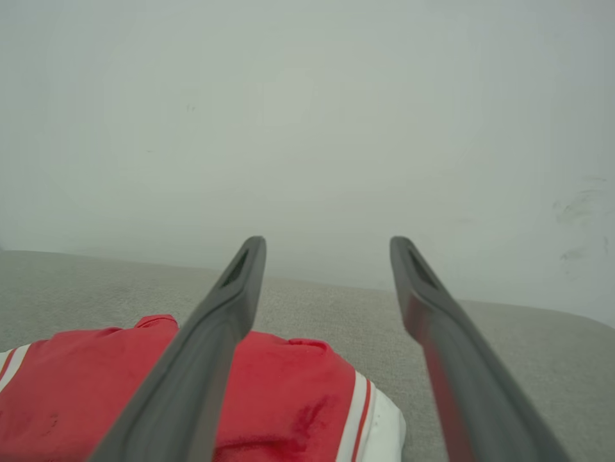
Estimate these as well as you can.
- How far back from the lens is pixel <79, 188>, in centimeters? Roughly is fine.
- Roughly 74 cm from the viewpoint.
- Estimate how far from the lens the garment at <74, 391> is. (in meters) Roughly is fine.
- About 0.24 m from the camera.
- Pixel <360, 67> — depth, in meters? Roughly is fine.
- Pixel <360, 67> sits about 0.54 m away.
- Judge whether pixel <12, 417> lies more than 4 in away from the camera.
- Yes.
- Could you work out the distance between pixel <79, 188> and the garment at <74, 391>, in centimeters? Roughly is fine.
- Best guess: 65 cm.
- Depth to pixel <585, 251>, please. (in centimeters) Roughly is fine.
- It's roughly 55 cm from the lens.
